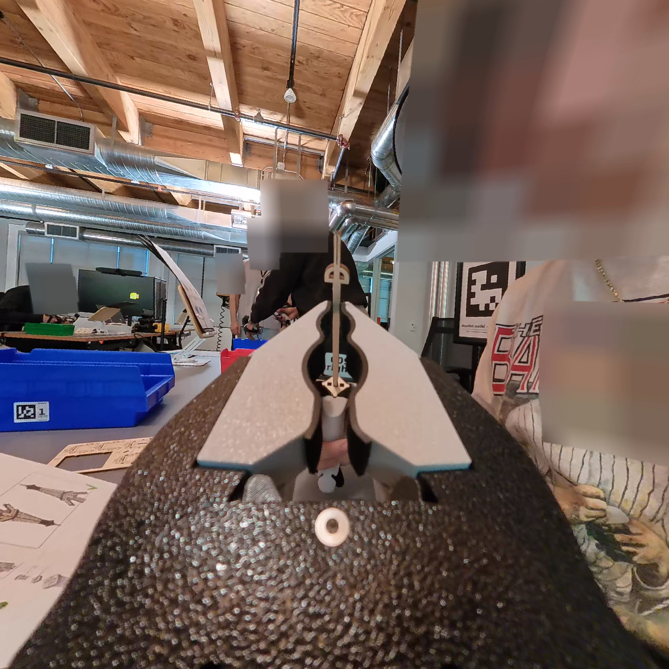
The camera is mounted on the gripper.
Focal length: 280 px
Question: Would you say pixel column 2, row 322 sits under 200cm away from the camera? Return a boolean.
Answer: False

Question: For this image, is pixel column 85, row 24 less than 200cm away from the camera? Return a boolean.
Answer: False

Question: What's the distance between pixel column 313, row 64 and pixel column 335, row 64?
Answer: 22cm

